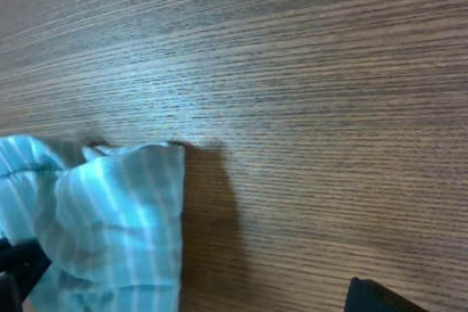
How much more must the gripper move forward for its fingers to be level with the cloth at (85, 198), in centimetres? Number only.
7.9
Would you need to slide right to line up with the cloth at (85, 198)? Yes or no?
no
